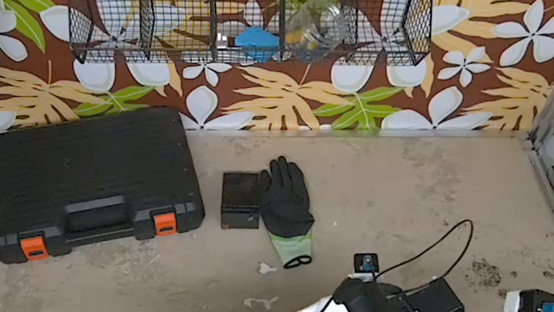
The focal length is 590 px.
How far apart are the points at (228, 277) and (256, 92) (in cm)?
39.2
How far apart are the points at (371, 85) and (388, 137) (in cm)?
13.1
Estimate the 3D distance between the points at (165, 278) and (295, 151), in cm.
38.8
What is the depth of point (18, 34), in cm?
107.8
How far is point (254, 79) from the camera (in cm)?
115.5
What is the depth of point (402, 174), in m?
1.166
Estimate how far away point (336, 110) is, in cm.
122.9
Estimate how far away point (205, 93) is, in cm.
119.0
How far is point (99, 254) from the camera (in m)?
1.043
